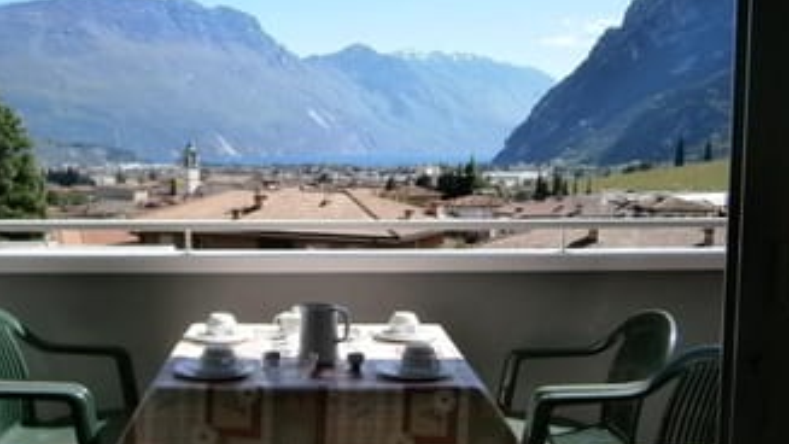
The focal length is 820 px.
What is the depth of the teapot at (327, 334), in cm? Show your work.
Edge pixels: (324, 302), (324, 367)
Physical size ≈ 17.5 cm
Size in pixels = 367 - 302 = 65 px
Depth = focal length × physical size / size in pixels = 820 × 17.5 / 65 = 220.8 cm
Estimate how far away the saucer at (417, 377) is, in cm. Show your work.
Edge pixels: (375, 371), (449, 373)
Physical size ≈ 18.4 cm
Size in pixels = √((449 - 375)² + (373 - 371)²) = 74 px
Depth = focal length × physical size / size in pixels = 820 × 18.4 / 74 = 203.9 cm
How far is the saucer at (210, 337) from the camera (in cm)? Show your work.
Edge pixels: (184, 333), (249, 339)
Physical size ≈ 19.8 cm
Size in pixels = √((249 - 184)² + (339 - 333)²) = 65 px
Depth = focal length × physical size / size in pixels = 820 × 19.8 / 65 = 249.8 cm
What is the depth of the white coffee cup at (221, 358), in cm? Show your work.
Edge pixels: (199, 360), (237, 360)
Physical size ≈ 9.8 cm
Size in pixels = 237 - 199 = 38 px
Depth = focal length × physical size / size in pixels = 820 × 9.8 / 38 = 211.5 cm
